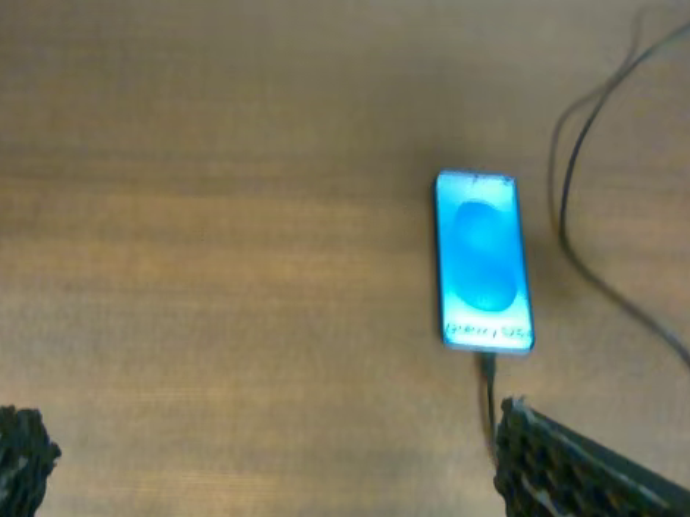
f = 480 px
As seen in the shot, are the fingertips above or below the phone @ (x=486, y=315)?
below

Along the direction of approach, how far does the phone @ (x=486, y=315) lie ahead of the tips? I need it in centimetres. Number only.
25.4

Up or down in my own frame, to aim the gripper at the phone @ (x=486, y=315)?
down

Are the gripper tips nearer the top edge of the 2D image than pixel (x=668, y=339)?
no

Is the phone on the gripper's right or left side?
right

